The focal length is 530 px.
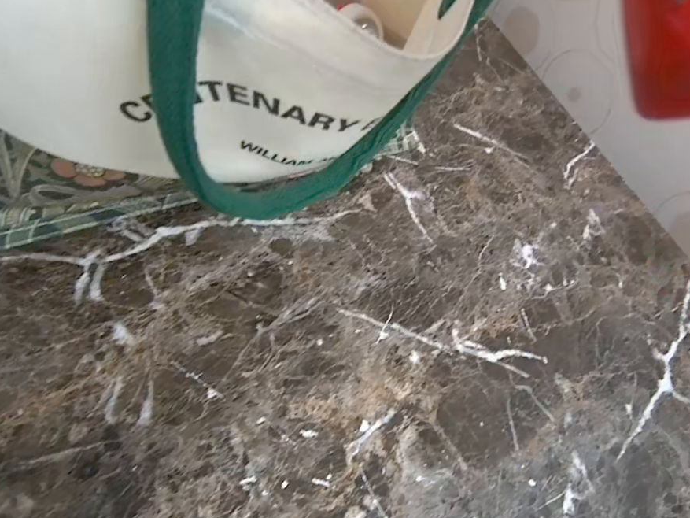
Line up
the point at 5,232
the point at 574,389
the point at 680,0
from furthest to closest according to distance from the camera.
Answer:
the point at 574,389 → the point at 5,232 → the point at 680,0

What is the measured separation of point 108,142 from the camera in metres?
0.259

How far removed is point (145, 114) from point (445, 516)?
26.4 cm

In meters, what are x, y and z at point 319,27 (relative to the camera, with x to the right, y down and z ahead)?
(-0.008, -0.075, 0.187)

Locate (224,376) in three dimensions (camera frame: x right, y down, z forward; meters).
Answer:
(-0.068, 0.065, 0.319)

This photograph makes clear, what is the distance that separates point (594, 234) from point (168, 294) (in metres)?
0.393

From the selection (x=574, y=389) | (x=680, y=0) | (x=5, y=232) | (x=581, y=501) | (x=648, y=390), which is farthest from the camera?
(x=648, y=390)

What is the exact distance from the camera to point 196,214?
368 mm

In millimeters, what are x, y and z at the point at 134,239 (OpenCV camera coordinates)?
(-127, -11, 346)

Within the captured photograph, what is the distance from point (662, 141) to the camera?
0.593 m

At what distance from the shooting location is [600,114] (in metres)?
0.642

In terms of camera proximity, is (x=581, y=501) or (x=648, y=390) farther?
(x=648, y=390)

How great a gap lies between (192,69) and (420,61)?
0.085m

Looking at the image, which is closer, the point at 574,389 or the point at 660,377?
the point at 574,389

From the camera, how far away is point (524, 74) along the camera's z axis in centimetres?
60.2

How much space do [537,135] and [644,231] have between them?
5.87 inches

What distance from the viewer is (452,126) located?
1.668 feet

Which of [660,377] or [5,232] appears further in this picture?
[660,377]

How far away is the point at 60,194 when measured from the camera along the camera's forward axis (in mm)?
298

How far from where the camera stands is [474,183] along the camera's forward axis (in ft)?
1.571

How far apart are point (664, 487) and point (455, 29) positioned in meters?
0.359

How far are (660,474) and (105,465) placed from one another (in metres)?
0.383

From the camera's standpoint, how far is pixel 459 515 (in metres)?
0.319
